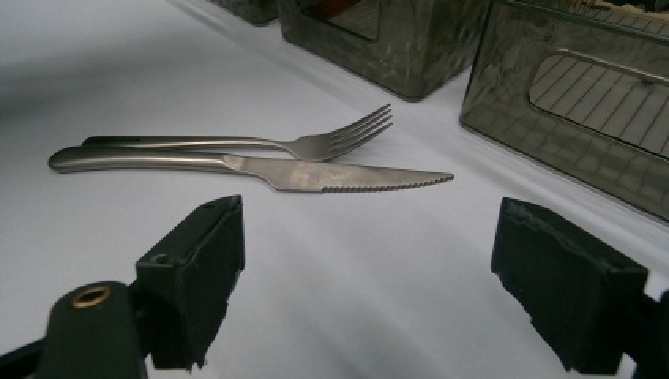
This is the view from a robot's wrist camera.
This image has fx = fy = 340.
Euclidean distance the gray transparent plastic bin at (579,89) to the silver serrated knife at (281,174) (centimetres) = 21.2
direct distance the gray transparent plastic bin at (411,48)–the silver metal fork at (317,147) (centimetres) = 8.4
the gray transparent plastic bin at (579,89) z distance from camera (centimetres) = 23.5
